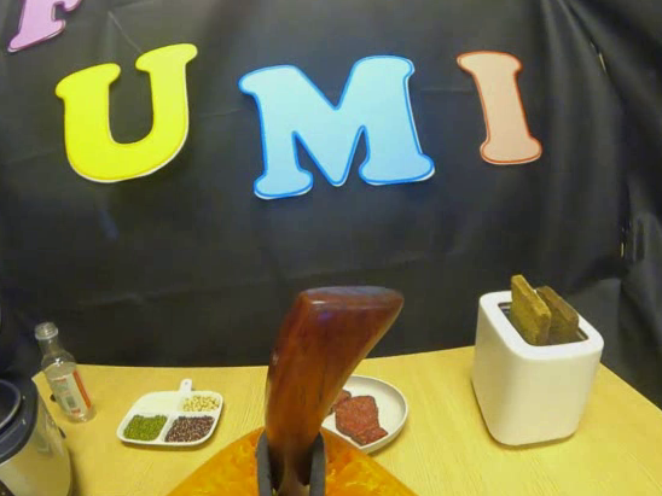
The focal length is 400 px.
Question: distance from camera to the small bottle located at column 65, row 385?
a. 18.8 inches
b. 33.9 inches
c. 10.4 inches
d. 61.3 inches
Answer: a

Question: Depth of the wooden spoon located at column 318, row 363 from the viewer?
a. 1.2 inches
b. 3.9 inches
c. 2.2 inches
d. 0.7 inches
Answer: b

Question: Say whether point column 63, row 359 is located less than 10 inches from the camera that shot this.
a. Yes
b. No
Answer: b

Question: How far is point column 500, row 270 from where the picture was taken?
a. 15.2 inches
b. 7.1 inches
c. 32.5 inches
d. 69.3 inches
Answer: c

